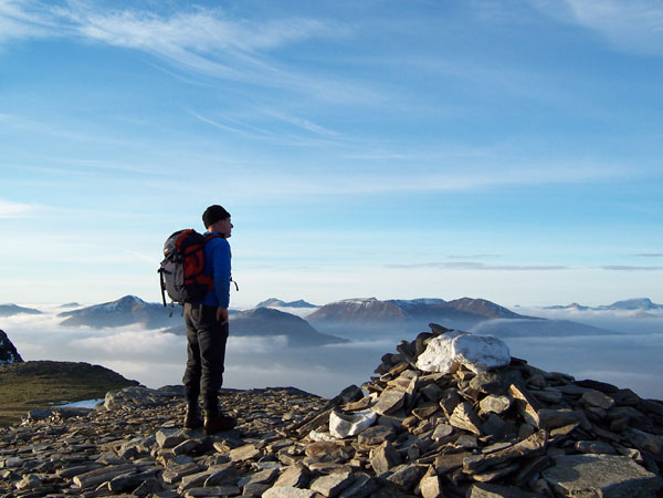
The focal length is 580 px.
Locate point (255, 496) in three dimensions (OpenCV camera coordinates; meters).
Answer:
(-0.98, 3.21, 7.55)

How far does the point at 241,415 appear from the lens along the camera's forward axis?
13.6 meters

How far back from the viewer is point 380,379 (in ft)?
36.6

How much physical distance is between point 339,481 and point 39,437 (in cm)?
894

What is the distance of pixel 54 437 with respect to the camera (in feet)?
42.4

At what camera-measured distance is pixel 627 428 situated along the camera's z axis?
29.7ft

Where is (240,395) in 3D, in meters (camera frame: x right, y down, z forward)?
(-2.78, 4.46, 17.69)

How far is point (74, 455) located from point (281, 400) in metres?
6.62

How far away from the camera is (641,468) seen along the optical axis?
7.38m

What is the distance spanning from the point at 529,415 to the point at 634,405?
287 cm

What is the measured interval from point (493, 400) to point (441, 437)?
1.15 m

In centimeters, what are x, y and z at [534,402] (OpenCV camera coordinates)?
(311, 234, 889)

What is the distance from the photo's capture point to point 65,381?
26.8m

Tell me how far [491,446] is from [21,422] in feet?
46.4

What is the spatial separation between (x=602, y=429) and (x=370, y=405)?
367cm

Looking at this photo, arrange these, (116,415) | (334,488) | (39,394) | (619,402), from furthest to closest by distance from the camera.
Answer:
1. (39,394)
2. (116,415)
3. (619,402)
4. (334,488)

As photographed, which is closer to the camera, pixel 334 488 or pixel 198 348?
pixel 334 488

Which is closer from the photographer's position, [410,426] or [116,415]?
[410,426]

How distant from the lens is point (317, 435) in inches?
377

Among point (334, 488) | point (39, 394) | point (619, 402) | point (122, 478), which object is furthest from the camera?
point (39, 394)

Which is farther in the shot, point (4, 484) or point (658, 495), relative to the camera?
point (4, 484)

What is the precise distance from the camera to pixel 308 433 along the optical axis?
10.2 meters

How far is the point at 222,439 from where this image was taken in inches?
409
